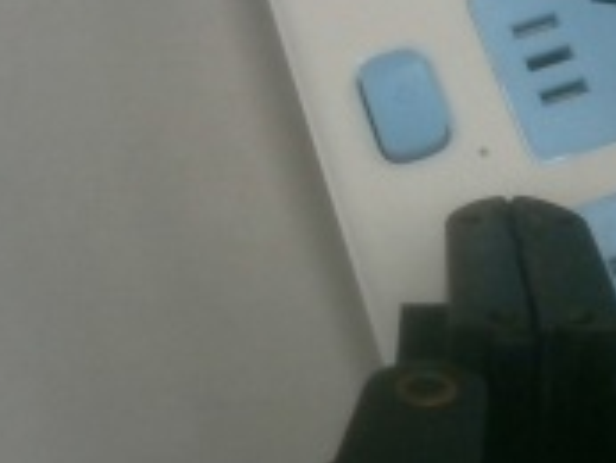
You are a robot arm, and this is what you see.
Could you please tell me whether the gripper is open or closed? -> It looks closed.
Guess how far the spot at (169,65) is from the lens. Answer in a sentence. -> Measured from the camera, the spot at (169,65) is 16.6 cm away.
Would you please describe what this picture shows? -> A dark gripper is in front of a white power strip with a light blue button and blue socket panels, lying on a plain grey surface.
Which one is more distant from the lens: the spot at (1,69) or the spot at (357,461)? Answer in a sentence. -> Ranking the spot at (1,69) and the spot at (357,461) by depth, the farther comes out as the spot at (1,69).
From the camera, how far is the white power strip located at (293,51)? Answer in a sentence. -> From the look of it, the white power strip located at (293,51) is 13.1 cm from the camera.
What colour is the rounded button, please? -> Light blue.
